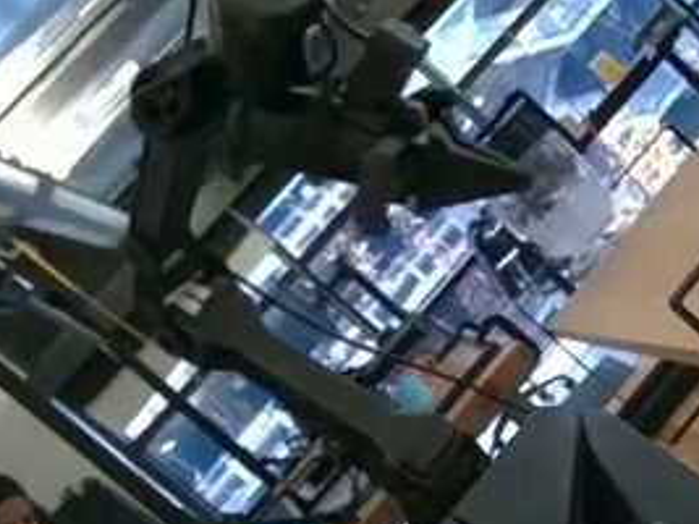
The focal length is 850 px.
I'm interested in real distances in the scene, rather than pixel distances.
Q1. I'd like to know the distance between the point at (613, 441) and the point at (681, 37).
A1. Straight line: 408.9 cm.

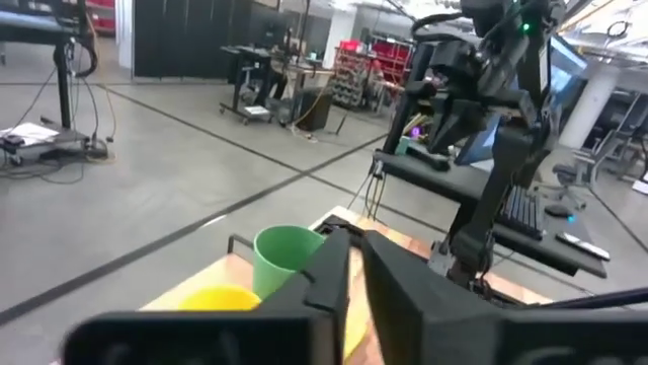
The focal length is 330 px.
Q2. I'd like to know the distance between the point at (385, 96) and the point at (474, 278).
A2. Straight line: 512.8 cm.

